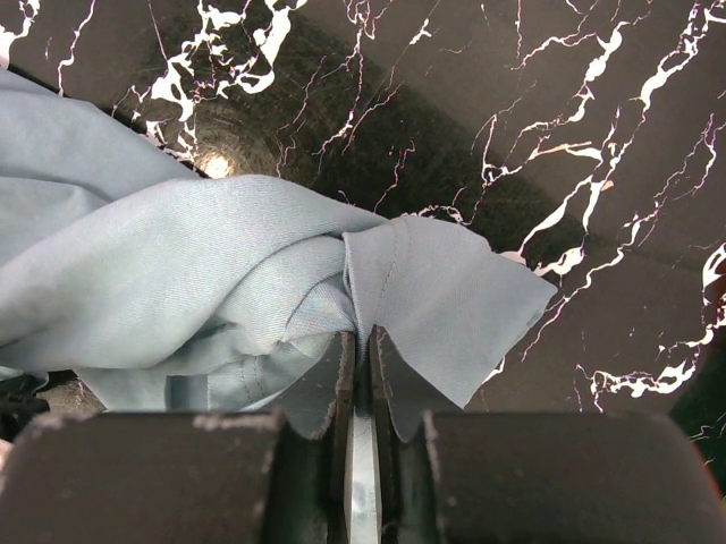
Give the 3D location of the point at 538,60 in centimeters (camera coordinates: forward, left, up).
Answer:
(25.0, -9.7, 12.3)

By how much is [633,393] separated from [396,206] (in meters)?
0.198

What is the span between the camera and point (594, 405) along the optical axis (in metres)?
0.291

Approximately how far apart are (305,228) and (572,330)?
0.665 feet

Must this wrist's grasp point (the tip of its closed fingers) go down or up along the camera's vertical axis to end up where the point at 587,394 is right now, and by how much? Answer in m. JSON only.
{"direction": "down", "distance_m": 0.058}

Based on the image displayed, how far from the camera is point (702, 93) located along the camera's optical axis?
25.0cm

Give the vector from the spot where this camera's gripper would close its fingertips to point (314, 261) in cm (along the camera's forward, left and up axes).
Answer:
(0.5, 1.7, 2.5)

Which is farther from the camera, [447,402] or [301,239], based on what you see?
[301,239]

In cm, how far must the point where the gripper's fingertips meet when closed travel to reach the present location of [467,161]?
15.6

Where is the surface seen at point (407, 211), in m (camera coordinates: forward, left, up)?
(0.270, -0.024, 0.040)

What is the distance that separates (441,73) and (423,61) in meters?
0.012

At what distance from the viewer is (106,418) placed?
34 mm

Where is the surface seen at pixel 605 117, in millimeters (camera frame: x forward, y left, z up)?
(255, -138, 92)

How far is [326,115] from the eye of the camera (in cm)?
26.1

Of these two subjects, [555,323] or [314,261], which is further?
[555,323]

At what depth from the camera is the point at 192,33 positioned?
0.255 meters

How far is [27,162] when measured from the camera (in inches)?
9.61

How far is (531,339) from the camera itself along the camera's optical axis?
0.283 meters

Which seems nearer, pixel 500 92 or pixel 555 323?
pixel 500 92

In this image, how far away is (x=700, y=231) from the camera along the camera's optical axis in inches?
10.46

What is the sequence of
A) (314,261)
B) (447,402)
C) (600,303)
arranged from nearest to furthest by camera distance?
(447,402) < (314,261) < (600,303)

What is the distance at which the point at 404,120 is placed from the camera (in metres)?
0.260

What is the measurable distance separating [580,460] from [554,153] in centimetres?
26.2

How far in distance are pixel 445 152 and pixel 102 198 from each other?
19.8 centimetres

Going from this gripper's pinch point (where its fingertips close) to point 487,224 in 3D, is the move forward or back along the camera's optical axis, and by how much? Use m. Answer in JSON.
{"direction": "forward", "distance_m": 0.121}

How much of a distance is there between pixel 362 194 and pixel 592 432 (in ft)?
0.804

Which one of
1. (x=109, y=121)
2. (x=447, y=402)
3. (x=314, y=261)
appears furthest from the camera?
(x=109, y=121)
